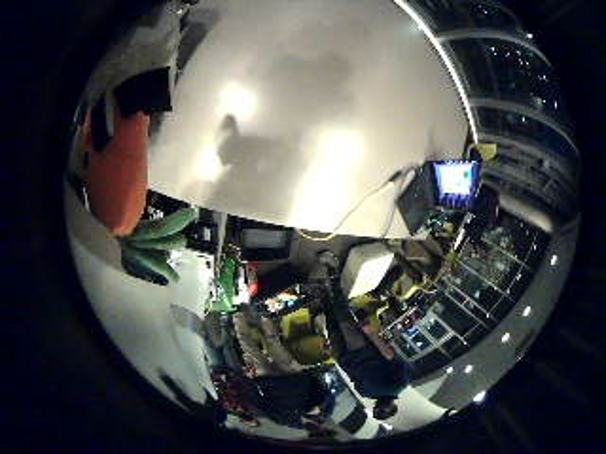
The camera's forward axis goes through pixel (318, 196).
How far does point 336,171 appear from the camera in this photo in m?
0.379

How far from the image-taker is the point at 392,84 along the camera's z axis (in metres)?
0.360

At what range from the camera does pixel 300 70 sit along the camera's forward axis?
259 millimetres

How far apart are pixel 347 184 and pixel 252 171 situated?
0.255 meters

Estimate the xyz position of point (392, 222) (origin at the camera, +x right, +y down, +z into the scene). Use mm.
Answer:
(310, 147, 574)

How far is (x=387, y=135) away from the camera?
412 millimetres

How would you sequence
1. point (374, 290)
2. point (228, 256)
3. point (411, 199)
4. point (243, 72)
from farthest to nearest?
point (374, 290)
point (228, 256)
point (411, 199)
point (243, 72)

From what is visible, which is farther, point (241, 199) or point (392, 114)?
point (392, 114)

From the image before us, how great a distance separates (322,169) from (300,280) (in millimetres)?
1297

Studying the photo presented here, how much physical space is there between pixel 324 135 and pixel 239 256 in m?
1.226

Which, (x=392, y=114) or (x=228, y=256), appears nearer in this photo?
(x=392, y=114)

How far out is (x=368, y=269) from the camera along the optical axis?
1.293 meters

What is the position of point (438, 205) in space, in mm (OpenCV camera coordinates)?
(692, 99, 693)

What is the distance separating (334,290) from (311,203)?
3.629 ft

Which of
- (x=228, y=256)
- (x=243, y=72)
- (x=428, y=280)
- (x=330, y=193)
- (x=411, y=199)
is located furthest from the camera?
(x=428, y=280)

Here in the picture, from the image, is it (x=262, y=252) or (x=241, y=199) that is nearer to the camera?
(x=241, y=199)

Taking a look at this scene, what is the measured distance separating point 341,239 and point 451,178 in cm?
114.5

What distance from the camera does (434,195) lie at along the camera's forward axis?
2.164 feet

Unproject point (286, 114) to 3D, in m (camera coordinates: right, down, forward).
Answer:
(-0.077, -0.162, 0.284)

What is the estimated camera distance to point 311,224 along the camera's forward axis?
401 mm

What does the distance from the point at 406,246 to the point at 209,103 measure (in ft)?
6.237

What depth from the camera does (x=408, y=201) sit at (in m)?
0.549

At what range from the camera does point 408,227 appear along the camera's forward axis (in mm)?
638
